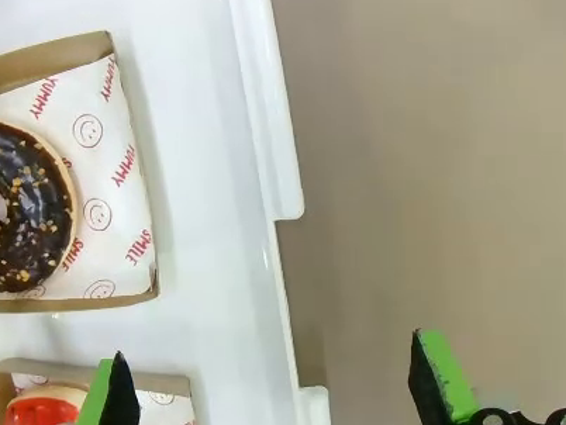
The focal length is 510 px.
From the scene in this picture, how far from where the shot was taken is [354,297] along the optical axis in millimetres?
279

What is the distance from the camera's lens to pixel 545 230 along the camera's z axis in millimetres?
268

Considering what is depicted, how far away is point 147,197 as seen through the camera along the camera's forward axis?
10.18 inches

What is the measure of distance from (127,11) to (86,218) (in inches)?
4.44

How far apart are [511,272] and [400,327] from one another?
7.2 cm

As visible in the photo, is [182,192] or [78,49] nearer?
[78,49]

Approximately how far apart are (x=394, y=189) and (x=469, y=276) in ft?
0.226

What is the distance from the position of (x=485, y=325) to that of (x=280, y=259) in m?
0.130

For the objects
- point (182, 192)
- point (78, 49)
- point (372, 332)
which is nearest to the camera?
point (78, 49)

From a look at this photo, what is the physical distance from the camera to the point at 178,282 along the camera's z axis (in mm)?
273

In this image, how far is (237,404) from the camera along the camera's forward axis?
293 mm

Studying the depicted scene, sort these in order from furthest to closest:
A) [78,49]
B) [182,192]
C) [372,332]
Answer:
[372,332] → [182,192] → [78,49]

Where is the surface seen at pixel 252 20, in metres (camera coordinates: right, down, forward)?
(-0.012, -0.086, 0.217)

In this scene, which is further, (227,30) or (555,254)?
(555,254)

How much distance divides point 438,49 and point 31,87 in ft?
0.705

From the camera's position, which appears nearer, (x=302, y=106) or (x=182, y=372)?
(x=302, y=106)

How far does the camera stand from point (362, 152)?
0.846 ft

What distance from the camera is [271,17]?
0.217 metres

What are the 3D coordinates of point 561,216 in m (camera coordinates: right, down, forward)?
(0.161, 0.002, 0.266)

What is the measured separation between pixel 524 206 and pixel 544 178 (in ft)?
0.064

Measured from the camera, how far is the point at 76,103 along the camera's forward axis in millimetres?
250

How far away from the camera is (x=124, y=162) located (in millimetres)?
254

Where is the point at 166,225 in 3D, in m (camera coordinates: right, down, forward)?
(-0.061, 0.007, 0.265)
